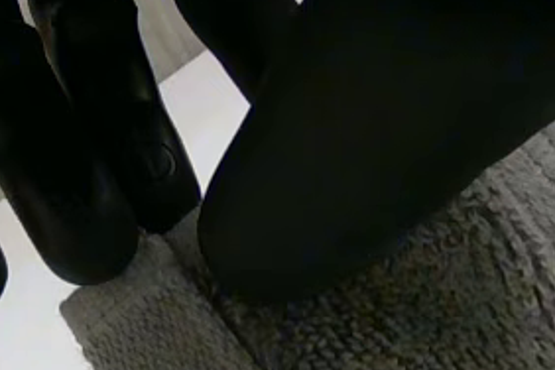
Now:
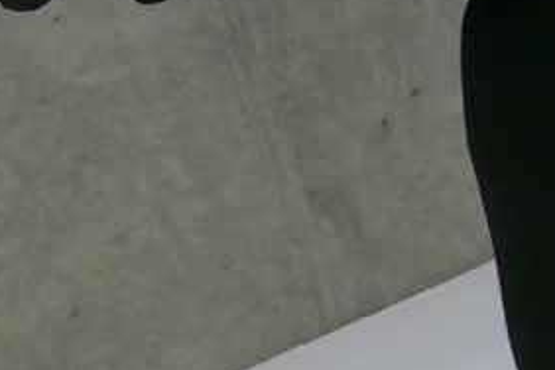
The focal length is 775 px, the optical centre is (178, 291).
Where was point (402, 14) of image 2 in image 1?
out of view
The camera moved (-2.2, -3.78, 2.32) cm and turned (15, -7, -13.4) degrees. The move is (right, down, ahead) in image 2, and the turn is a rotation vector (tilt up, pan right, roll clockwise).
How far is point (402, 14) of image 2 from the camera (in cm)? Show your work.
In image 1: out of view, so can't triangulate
Depth ≈ 66.1 cm
